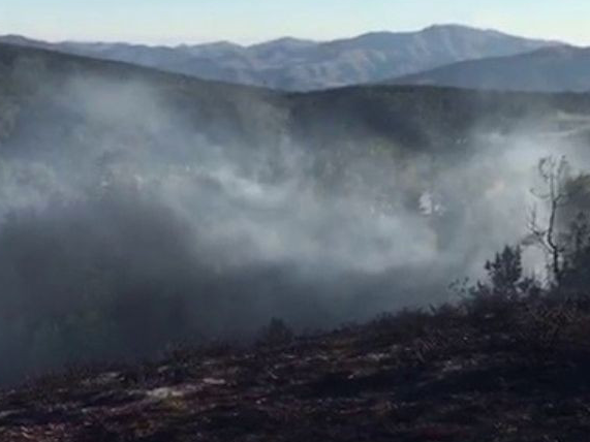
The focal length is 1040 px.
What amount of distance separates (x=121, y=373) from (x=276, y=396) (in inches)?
157

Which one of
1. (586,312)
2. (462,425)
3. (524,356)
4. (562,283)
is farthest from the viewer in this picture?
(562,283)

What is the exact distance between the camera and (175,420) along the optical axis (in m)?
12.0

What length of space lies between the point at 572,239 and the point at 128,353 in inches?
1266

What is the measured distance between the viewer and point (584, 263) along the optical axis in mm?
44646

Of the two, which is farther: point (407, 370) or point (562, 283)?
point (562, 283)

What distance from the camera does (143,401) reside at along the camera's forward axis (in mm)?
13391

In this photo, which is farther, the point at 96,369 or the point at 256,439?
the point at 96,369

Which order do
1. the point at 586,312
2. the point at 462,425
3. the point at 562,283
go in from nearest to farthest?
1. the point at 462,425
2. the point at 586,312
3. the point at 562,283

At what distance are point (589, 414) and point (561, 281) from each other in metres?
34.2

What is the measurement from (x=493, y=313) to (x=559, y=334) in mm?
3070

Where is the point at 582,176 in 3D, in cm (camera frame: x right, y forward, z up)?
(1796, 6596, 279)

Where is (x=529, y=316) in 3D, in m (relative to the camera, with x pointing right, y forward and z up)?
(3.33, 14.89, -1.36)

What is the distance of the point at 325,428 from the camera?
10893mm

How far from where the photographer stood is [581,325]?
45.1 feet

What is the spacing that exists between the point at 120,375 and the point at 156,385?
5.17 feet

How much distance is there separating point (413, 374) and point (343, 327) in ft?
21.4

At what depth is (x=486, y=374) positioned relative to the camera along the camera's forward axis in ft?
39.8

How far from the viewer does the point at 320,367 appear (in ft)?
46.5

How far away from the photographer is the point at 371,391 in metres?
12.4

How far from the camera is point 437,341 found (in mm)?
14357

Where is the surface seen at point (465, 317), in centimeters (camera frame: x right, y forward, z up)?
(267, 1638, -152)

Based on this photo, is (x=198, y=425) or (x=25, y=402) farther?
(x=25, y=402)
